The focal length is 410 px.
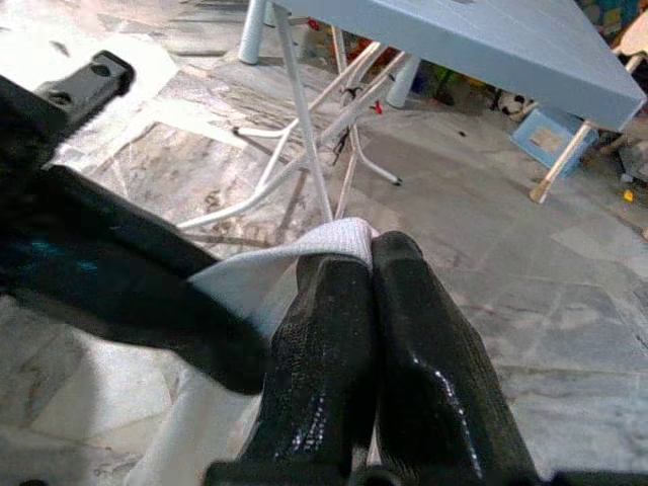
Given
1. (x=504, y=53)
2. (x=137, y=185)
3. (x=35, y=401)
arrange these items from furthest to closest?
(x=137, y=185)
(x=35, y=401)
(x=504, y=53)

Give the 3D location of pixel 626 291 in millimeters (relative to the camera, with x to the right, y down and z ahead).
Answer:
(998, 167, 1347)

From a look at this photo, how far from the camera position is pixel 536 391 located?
1.03 metres

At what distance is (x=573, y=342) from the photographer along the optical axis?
115.5cm

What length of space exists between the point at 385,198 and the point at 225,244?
1.811 ft

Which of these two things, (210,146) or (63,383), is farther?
(210,146)

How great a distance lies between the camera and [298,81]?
2.628ft

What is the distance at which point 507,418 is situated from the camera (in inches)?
2.64

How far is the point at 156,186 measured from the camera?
44.69 inches

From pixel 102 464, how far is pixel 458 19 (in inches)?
38.18

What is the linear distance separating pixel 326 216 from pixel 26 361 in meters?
0.71

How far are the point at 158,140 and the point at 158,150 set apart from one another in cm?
4.5

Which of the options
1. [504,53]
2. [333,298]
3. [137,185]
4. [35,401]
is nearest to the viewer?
[333,298]

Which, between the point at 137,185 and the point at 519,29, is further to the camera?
the point at 137,185

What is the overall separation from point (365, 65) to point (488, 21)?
0.44 metres

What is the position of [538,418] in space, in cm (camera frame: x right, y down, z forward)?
(51.5, 43.0, 98.3)

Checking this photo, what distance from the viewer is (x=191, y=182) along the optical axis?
1173 millimetres

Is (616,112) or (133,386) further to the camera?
(133,386)

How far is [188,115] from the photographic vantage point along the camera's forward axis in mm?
1342

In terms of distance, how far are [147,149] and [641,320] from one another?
63.20 inches

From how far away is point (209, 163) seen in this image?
1.24 m

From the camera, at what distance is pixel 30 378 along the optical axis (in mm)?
832

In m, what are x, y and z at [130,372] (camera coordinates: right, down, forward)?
(-0.411, 0.278, 0.859)
